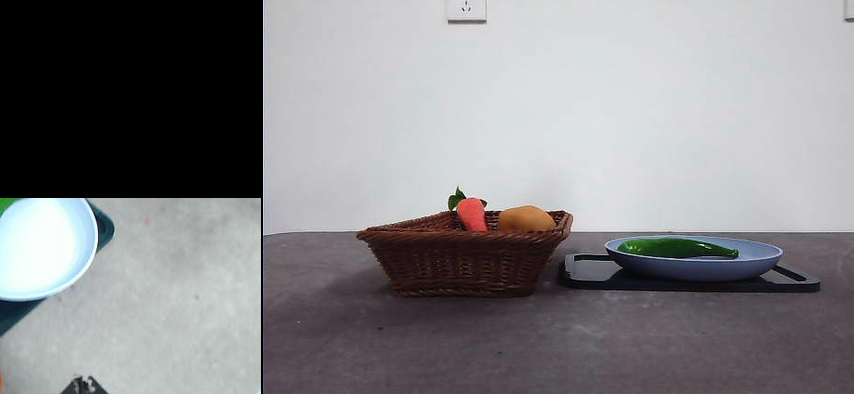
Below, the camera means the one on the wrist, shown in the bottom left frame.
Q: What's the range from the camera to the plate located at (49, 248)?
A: 48.2 cm
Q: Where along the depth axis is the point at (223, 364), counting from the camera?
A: 46.6 cm
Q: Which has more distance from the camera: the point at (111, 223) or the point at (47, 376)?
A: the point at (111, 223)
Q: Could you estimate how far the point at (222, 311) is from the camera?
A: 50.5 cm
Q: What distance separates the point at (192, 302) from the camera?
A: 50.1 cm
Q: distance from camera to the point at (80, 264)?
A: 46.9 cm
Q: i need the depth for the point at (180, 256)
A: 53.3 cm
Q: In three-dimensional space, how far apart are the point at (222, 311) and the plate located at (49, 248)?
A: 24.0 cm
